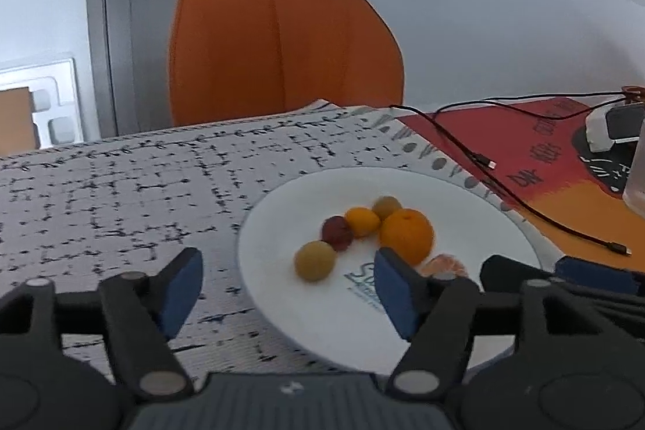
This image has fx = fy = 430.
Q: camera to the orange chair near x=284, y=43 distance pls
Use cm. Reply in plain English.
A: From the viewpoint of this photo, the orange chair near x=284, y=43 is 81.3 centimeters away.
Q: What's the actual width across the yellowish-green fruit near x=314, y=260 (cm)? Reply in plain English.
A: Edge to edge, the yellowish-green fruit near x=314, y=260 spans 3.0 centimeters.
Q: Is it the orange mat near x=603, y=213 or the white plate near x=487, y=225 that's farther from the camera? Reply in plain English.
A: Comparing how far the orange mat near x=603, y=213 and the white plate near x=487, y=225 are from the camera, the farther is the orange mat.
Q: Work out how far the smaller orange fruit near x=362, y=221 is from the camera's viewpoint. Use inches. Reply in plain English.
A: The camera is separated from the smaller orange fruit near x=362, y=221 by 12.5 inches.
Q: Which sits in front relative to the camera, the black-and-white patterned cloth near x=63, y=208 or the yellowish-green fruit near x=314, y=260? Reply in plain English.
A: Between the yellowish-green fruit near x=314, y=260 and the black-and-white patterned cloth near x=63, y=208, the nearer to the camera turns out to be the yellowish-green fruit.
